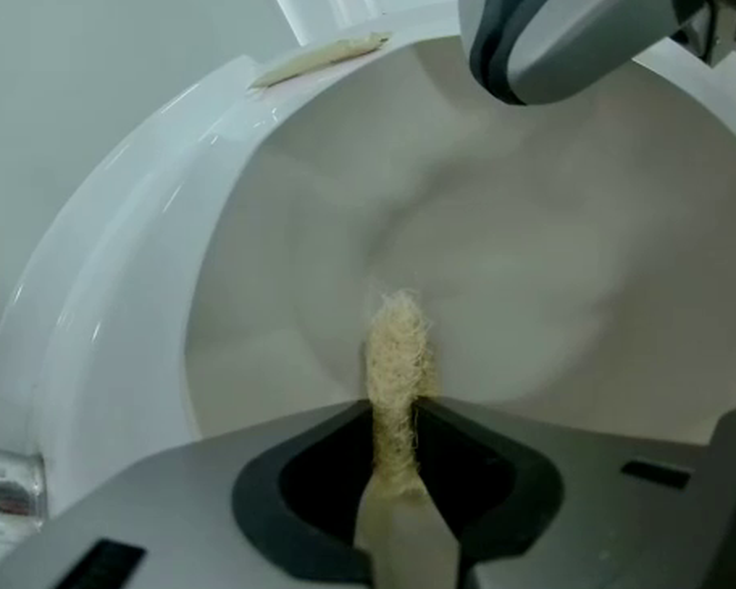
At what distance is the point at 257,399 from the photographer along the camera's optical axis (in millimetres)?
108

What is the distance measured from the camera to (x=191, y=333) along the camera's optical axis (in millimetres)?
97

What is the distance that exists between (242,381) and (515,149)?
0.213 m

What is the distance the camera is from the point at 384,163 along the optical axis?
15.5 centimetres

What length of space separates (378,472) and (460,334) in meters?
0.088

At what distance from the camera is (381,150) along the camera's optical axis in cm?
15.0

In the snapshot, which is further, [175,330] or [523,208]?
[523,208]

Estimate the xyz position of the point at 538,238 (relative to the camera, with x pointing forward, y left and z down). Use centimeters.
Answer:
(13.3, -11.0, -3.6)

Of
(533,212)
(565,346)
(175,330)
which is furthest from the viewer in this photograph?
(533,212)

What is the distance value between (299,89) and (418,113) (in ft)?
0.386

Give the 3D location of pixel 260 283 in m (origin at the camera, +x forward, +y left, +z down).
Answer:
(0.125, 0.057, -0.006)

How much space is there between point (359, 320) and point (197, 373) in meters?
0.095

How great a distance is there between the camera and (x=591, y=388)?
0.103 m

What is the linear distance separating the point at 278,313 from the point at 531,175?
0.605 feet

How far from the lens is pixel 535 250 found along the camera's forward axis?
0.133 m

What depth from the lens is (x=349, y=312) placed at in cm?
15.7

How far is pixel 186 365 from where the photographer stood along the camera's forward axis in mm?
92

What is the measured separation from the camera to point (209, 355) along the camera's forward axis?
0.099 metres

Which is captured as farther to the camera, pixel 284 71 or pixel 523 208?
pixel 284 71

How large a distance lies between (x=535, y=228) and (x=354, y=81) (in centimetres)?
14.9

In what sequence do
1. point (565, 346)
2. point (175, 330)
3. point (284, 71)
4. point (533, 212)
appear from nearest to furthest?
point (175, 330) → point (565, 346) → point (533, 212) → point (284, 71)

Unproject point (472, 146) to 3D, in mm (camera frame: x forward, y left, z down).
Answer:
(142, -71, -103)
